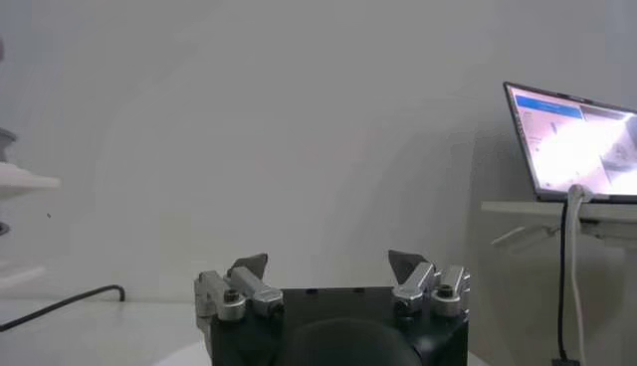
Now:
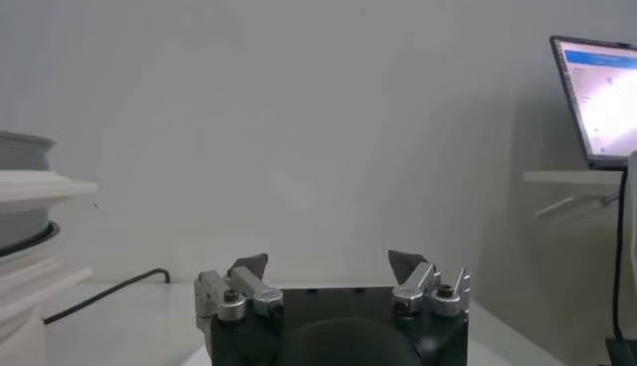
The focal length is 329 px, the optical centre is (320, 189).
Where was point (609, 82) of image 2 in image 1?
[553, 126]
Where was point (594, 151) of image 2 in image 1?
[541, 186]
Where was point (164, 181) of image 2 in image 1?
[128, 192]
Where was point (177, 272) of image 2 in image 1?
[133, 288]
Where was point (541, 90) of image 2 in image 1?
[497, 128]
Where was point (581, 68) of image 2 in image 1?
[530, 111]
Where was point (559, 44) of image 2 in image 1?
[511, 89]
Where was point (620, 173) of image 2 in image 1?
[562, 204]
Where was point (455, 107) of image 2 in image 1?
[420, 139]
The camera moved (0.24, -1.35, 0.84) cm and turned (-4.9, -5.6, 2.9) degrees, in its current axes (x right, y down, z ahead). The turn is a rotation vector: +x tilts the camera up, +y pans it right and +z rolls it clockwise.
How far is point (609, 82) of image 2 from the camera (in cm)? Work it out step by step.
Same point in image 1: (553, 126)
Lens distortion: small
Corrected for the turn = (553, 126) rotated by (4.9, 5.6, -2.9) degrees = (607, 76)
Disparity in y = 76 − 82 = -6 px, too small to triangulate
Depth ≈ 56.2 cm
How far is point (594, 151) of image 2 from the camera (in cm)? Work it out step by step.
Same point in image 1: (541, 186)
Lens distortion: small
Corrected for the turn = (541, 186) rotated by (4.9, 5.6, -2.9) degrees = (591, 143)
Disparity in y = 143 − 151 = -8 px, too small to triangulate
Depth ≈ 50.9 cm
